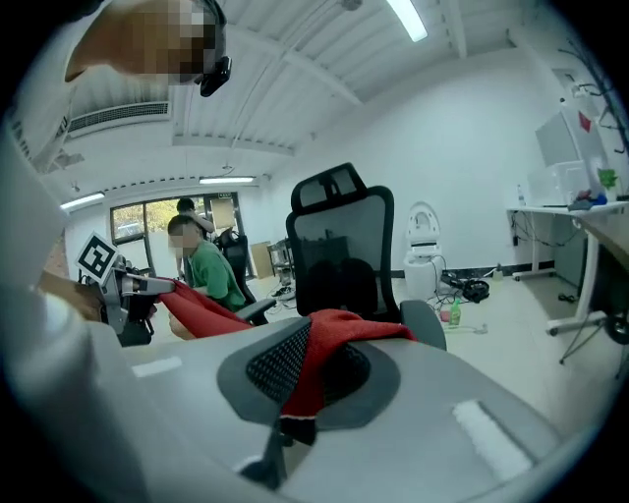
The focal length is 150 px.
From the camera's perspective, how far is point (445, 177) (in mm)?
1243

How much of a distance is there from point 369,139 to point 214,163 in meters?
2.874

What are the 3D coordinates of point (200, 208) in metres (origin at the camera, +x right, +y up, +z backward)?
(-2.725, 0.865, -2.906)

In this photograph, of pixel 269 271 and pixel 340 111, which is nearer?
pixel 340 111

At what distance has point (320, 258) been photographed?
636mm

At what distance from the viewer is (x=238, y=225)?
3450mm

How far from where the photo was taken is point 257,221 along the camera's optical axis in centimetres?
369.2

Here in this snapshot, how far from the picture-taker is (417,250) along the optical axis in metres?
1.458

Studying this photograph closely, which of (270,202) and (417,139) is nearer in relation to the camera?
(417,139)

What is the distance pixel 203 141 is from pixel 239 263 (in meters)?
2.153

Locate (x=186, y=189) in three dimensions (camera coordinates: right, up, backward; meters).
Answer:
(-2.906, 1.255, -2.537)

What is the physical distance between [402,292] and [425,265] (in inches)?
20.08

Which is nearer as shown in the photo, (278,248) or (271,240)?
(278,248)

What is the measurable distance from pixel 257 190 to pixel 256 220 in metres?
0.866

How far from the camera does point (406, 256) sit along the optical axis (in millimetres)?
1570

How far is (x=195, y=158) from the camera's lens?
2032 mm

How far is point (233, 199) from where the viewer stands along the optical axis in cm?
340.3
